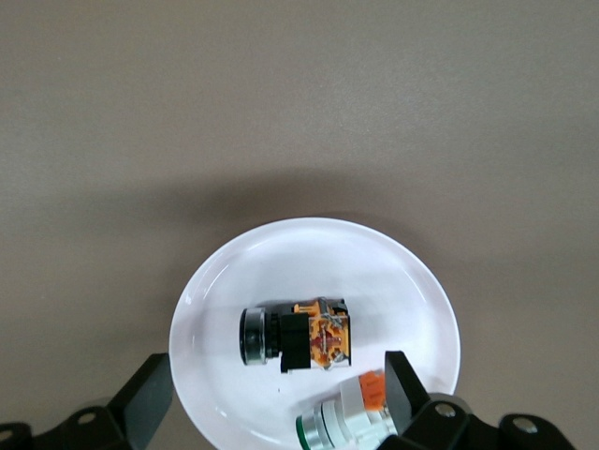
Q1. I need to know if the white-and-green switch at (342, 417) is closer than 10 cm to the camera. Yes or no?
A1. no

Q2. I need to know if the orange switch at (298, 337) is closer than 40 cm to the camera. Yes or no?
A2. yes

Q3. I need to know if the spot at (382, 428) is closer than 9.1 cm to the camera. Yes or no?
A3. no

